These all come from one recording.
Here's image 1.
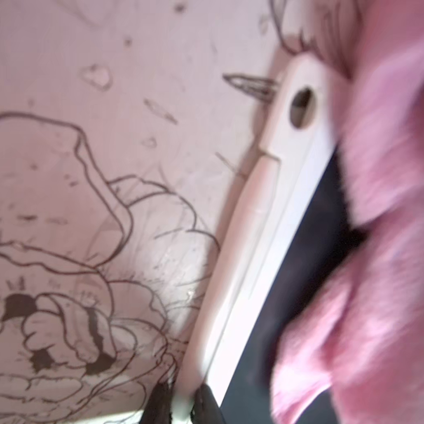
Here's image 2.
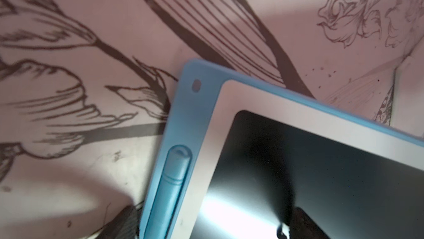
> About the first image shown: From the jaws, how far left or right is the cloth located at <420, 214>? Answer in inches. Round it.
right by 2 in
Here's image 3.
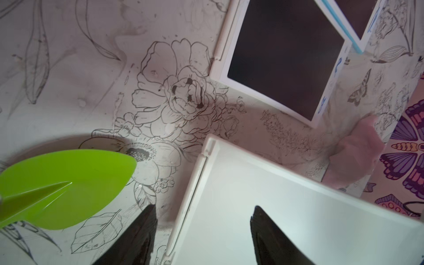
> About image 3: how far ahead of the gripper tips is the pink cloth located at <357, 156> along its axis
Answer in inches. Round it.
8 in
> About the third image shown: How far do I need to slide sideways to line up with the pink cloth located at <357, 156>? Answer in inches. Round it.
right by 13 in
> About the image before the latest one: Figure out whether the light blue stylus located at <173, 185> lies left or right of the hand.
left
